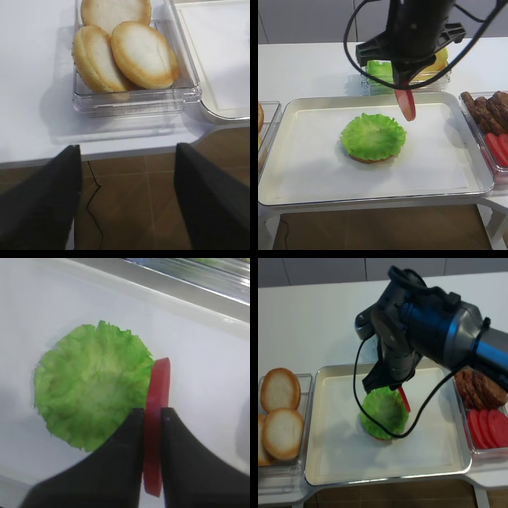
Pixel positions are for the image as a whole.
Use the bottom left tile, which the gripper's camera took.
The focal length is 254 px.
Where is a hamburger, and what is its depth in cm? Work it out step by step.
Position in the image: (92, 390)
Edges: (45, 423), (141, 340)
Span in the image = sqrt((141 - 45)**2 + (423 - 340)**2) = 127 px
Actual span ~ 11.5 cm
Depth = focal length * actual span / span in the image = 254 * 11.5 / 127 = 23.0 cm
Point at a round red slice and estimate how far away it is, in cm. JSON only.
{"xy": [158, 383], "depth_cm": 12.5}
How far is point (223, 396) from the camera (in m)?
0.267
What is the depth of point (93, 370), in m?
0.241
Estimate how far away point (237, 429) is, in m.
0.266
